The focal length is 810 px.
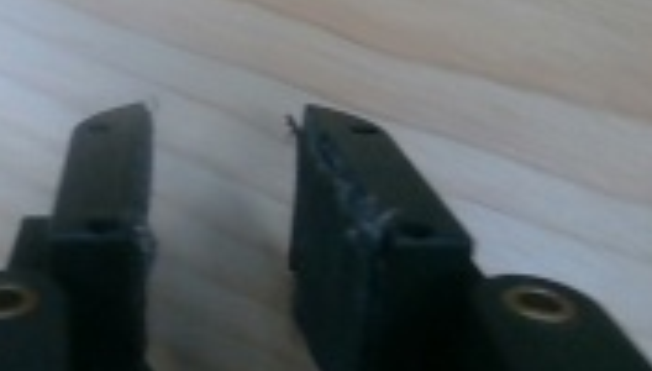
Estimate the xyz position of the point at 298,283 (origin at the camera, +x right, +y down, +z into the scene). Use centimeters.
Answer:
(-0.4, 1.3, 11.4)

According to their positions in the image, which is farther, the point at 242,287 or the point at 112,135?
the point at 242,287

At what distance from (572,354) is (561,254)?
59mm

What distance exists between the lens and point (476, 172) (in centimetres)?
13.0

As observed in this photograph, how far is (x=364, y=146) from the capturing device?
90 mm

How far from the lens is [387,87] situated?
132mm

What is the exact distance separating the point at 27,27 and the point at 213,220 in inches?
1.71

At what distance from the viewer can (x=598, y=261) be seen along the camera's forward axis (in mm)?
129

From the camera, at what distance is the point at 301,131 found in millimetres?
95

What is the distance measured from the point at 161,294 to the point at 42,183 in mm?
24

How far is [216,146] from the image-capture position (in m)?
0.121

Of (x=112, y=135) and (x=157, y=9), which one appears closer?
(x=112, y=135)

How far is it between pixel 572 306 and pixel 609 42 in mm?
80

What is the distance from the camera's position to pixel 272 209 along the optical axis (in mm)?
120

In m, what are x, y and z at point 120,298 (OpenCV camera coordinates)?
(-0.019, 0.010, 0.071)

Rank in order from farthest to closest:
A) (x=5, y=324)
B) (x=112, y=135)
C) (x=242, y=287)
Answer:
(x=242, y=287)
(x=112, y=135)
(x=5, y=324)

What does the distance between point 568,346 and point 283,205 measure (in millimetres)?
56

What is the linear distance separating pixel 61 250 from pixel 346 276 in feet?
0.091

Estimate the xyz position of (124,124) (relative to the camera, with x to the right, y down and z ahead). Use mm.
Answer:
(-23, -7, 90)

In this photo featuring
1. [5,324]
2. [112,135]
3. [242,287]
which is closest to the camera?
[5,324]

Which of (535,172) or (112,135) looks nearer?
(112,135)

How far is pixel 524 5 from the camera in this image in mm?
144

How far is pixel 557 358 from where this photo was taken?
0.228 ft
